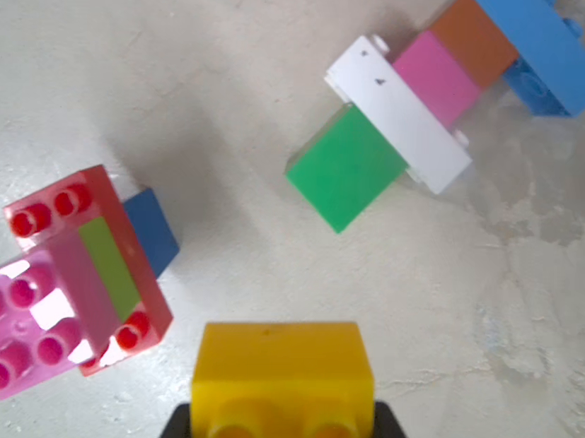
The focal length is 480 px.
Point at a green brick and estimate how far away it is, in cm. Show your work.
Pixel: (343, 172)
Endpoints: (309, 201), (380, 134)
Span in the image = √((380 - 309)² + (201 - 134)²) = 98 px
True span ≈ 3.7 cm
Distance from the camera = focal length · true span / span in the image = 480 · 3.7 / 98 = 18.1 cm
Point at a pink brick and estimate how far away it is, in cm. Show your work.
Pixel: (428, 69)
Endpoints: (409, 46), (465, 110)
Span in the image = √((465 - 409)² + (110 - 46)²) = 85 px
True span ≈ 3.2 cm
Distance from the camera = focal length · true span / span in the image = 480 · 3.2 / 85 = 18.1 cm
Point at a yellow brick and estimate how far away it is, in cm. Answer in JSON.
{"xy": [281, 393], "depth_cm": 8.0}
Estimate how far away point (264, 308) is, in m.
0.23
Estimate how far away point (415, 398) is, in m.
0.23
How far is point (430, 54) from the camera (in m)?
0.18
